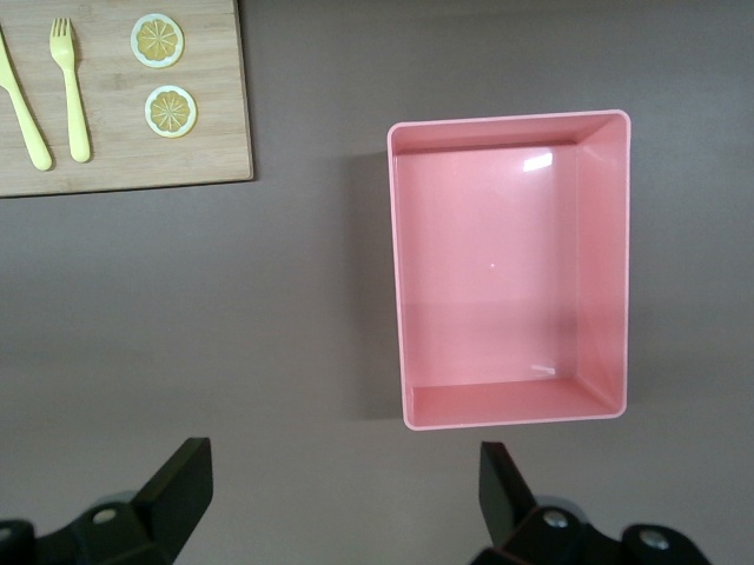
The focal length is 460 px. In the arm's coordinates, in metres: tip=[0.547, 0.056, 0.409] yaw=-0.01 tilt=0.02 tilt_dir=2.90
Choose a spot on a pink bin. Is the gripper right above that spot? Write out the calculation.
Pink bin: at (511, 205)
Going straight down, the gripper lands at: (373, 295)
Error right in the image ≈ 0.167 m
Error up in the image ≈ 0.110 m
Image right, in the arm's axes = (cos(yaw), sin(yaw)) = (cos(-0.01), sin(-0.01)) = (1.000, -0.010)
Image up, in the arm's axes = (-sin(yaw), cos(yaw)) = (0.010, 1.000)
Move = error right * image right + error up * image up = 0.167 * (1.000, -0.010) + 0.110 * (0.010, 1.000) = (0.168, 0.108) m
New position = tip + move = (0.547, 0.056) + (0.168, 0.108) = (0.715, 0.164) m
Distance to move = sqrt(0.168^2 + 0.108^2) = 0.200 m
Lined up (within 0.02 m)? 0.200 >= 0.02, so no
